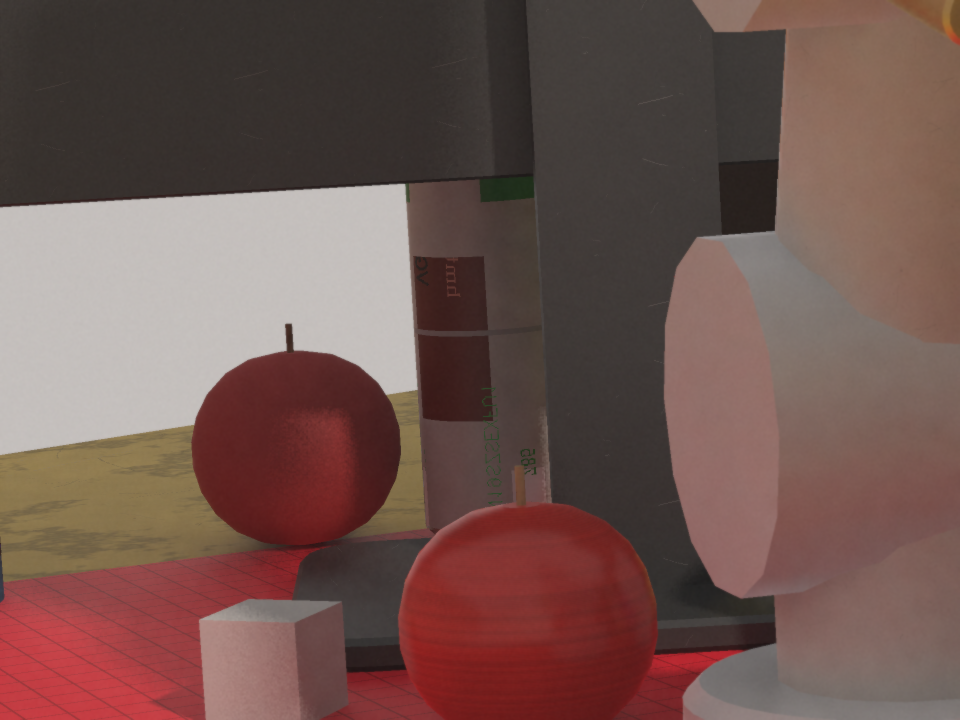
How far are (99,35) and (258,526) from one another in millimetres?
219

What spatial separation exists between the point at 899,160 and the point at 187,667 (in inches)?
14.25

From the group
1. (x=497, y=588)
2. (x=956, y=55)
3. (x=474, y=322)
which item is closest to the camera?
(x=956, y=55)

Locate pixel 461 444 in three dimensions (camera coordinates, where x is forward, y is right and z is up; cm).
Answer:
(119.0, -0.6, -2.9)

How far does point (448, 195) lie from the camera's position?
3.871 feet

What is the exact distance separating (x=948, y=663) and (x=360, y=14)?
367 mm

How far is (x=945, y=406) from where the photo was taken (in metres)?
0.740

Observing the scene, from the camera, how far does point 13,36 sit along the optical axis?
1048 mm

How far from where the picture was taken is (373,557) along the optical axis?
112.4cm

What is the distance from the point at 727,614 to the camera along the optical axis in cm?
99.5

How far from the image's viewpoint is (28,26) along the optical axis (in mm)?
1048

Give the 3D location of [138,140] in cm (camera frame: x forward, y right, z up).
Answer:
(105.2, -10.5, 6.7)

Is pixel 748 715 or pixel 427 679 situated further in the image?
pixel 427 679

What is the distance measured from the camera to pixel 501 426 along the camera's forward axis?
118.7 centimetres

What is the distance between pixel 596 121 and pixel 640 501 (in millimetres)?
116

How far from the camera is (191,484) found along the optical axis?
54.17 inches

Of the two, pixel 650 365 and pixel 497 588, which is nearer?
pixel 497 588
